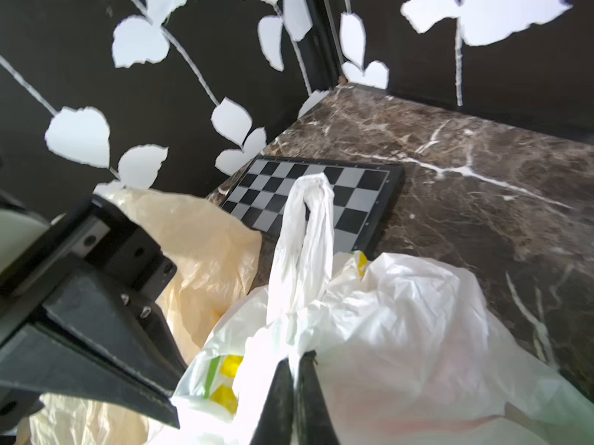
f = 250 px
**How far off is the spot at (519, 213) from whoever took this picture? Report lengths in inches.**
10.3 in

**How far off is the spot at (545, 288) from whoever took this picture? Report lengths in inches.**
8.6 in

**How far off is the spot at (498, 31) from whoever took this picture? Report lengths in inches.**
12.3 in

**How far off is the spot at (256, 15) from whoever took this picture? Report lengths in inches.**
19.0 in

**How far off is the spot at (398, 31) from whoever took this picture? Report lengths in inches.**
16.5 in

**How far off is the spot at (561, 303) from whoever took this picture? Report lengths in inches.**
8.2 in

